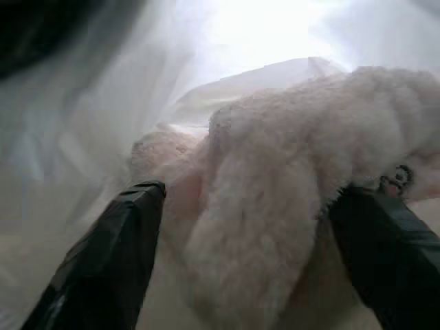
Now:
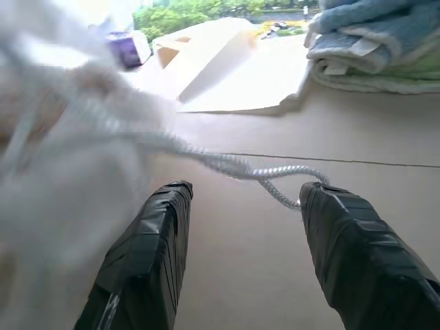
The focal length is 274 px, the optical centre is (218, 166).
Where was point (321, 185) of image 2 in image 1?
on the gripper
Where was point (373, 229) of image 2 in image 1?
on the gripper
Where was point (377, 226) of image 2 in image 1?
on the gripper
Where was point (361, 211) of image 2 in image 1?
on the gripper
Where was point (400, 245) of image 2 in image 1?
on the gripper
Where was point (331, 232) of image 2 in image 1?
on the gripper
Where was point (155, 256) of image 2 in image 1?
on the gripper
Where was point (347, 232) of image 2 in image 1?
on the gripper
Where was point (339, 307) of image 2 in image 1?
on the gripper
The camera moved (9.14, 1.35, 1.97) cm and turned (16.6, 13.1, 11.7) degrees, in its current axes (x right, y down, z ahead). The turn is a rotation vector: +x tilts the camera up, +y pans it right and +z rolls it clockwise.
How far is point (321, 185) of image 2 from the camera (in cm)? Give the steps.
Match in image 1: it moves with the camera, so can't triangulate
Depth ~ 9.1 cm
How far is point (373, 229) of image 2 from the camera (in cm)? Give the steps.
Match in image 1: it moves with the camera, so can't triangulate
Depth ~ 6.3 cm
